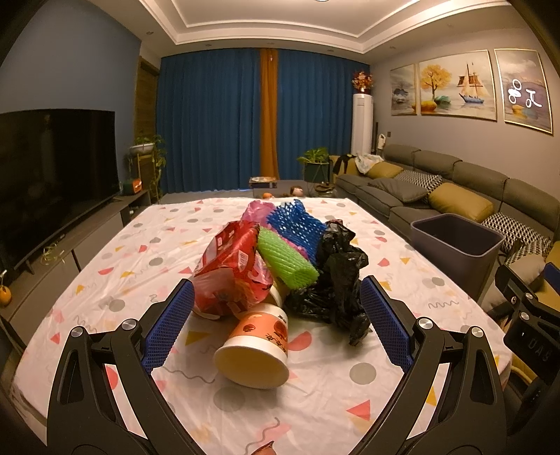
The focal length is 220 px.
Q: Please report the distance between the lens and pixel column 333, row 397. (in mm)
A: 159 mm
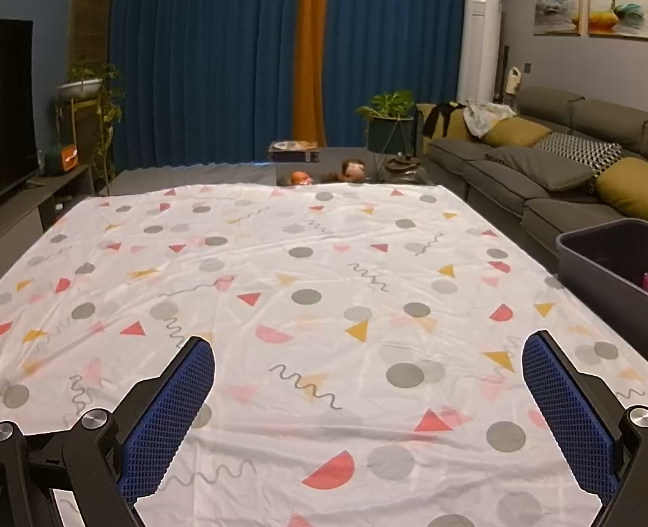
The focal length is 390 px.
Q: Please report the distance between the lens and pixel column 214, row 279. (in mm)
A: 435 mm
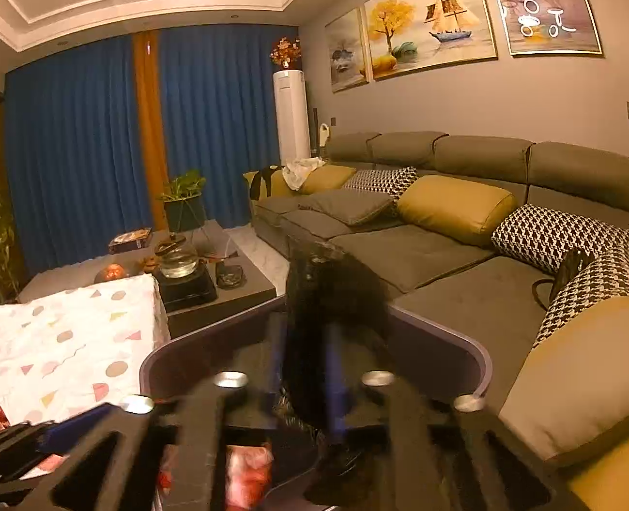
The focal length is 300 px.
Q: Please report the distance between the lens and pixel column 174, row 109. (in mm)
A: 2611 mm
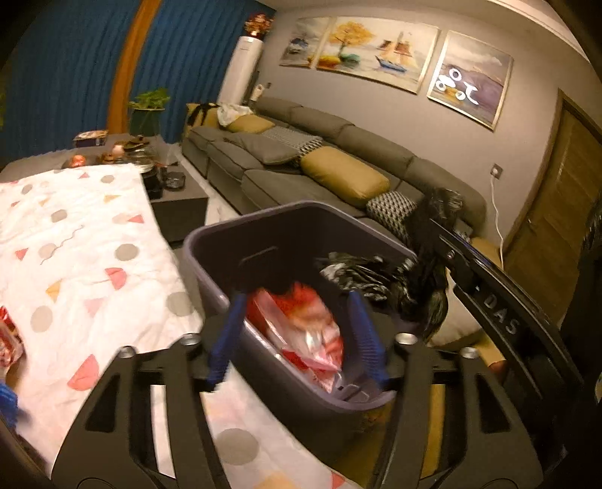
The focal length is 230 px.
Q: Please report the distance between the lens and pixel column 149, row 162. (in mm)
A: 689 mm
